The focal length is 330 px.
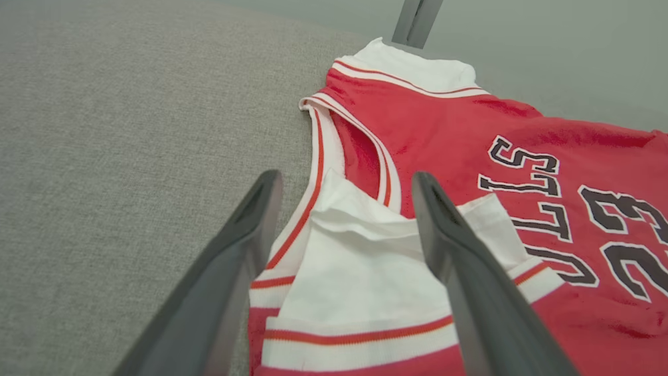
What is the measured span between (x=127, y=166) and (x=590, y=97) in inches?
21.39

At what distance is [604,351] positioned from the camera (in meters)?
0.164

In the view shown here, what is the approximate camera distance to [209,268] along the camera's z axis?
0.073 metres

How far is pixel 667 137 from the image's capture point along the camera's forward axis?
0.321m

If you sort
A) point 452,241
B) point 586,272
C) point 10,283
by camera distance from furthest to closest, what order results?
point 586,272
point 10,283
point 452,241

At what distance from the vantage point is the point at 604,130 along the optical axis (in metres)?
0.291

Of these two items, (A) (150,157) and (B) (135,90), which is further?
(B) (135,90)

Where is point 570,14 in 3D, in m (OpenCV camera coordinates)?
(0.512, -0.374, 0.652)

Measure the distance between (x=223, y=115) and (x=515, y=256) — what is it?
20.6 cm

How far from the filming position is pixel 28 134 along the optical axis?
7.30 inches

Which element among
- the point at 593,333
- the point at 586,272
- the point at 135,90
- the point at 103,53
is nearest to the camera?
the point at 593,333

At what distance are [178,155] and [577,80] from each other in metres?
0.928

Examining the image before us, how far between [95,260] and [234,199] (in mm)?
71

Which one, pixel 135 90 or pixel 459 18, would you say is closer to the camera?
pixel 135 90

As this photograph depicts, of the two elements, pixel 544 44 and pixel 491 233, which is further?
pixel 544 44

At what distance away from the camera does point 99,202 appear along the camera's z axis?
16.8 centimetres

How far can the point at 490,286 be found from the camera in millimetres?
67

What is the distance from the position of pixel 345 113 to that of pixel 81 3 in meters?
0.320

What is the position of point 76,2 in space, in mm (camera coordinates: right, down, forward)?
(-273, -195, 317)

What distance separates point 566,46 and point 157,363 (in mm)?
928

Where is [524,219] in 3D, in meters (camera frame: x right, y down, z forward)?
(0.128, 0.021, 0.216)

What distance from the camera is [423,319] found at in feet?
0.507

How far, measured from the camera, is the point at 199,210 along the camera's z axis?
17.7 cm
